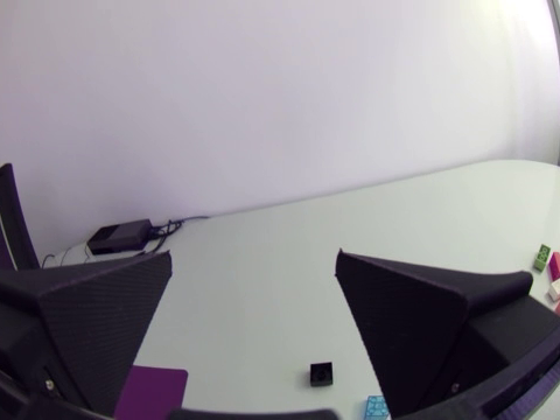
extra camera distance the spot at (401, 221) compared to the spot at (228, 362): 25 centimetres
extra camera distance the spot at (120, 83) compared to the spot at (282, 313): 18 centimetres
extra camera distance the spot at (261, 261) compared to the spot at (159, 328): 15 centimetres
